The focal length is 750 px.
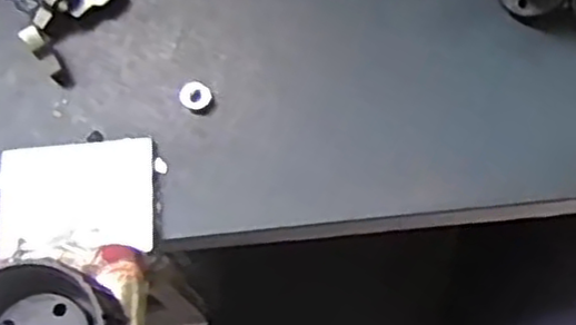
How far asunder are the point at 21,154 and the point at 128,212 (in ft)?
0.21

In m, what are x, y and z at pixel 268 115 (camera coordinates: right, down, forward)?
(-0.009, -0.024, 0.403)

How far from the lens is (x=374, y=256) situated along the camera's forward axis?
0.57 metres

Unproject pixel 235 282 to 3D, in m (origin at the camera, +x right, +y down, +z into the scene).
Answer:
(-0.035, 0.083, 0.523)

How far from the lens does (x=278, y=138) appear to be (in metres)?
0.40

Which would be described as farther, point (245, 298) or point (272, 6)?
point (245, 298)

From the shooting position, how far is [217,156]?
401 mm

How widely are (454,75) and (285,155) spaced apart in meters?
0.10

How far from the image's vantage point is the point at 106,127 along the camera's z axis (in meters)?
0.41

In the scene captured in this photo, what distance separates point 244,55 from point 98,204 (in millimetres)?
109

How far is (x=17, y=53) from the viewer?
16.83 inches

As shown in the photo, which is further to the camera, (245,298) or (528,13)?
(245,298)

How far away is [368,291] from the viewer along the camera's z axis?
22.62 inches

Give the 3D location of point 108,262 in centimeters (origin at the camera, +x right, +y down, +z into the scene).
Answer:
(-8.1, 4.6, 35.7)

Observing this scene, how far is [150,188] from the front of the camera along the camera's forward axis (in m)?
0.40

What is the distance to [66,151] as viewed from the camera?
0.41m

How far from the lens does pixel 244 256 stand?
51.6 cm

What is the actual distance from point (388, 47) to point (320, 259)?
0.20 metres

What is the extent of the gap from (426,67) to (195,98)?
0.12 metres

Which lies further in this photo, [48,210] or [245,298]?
[245,298]

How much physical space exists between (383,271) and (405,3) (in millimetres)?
233
